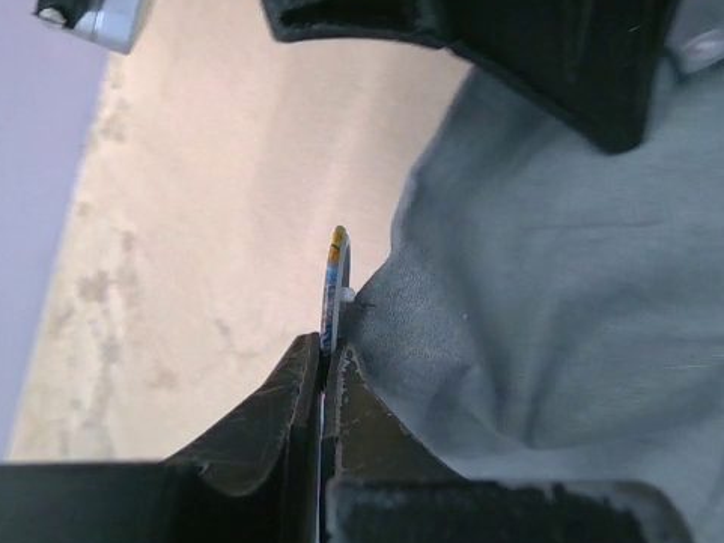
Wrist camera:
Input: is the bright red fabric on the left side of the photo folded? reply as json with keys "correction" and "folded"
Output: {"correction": "the fabric is blue-grey and on the right side, not bright red on the left", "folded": "it has some soft folds and wrinkles"}
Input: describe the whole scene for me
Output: a close-up view from a gripper, with its dark fingers coming in from the bottom and a thin item seen edge-on at their tips. a piece of fabric with soft folds fills the right side, lying on a pale beige surface with some blotchy marks. other dark and metallic parts poke in along the top, and there's a plain lavender area at the far left.
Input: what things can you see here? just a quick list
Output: gripper, cloth, thin flat item, pale surface
Input: Please verify whether the lens is less than 30 centimeters from the garment near <592, 265>.
Output: yes
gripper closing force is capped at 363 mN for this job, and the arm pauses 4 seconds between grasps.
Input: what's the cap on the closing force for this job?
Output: 363 mN
Input: Length of the straight line joining the garment near <592, 265> and the point near <336, 273>? No need to be exact. Answer in a sentence.
Output: I'd say 9 centimeters.
Input: Please tell me the depth of the point near <336, 273> as seen from the camera. No need to be exact. Tell me briefly.
Output: Somewhere near 14 centimeters.
